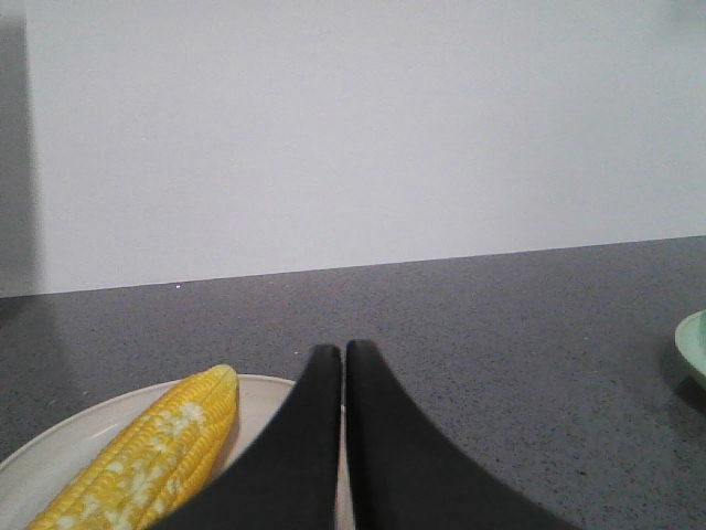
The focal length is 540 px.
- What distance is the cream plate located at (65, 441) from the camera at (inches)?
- 11.9 inches, roughly.
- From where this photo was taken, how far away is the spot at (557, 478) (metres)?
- Approximately 0.284 metres.
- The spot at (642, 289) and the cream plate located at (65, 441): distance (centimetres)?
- Roughly 50.6 centimetres.
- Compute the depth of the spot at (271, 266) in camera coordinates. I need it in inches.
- Roughly 25.8 inches from the viewpoint.
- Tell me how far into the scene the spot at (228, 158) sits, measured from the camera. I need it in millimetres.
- It's 618 millimetres away.
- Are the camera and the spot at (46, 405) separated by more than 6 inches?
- Yes.
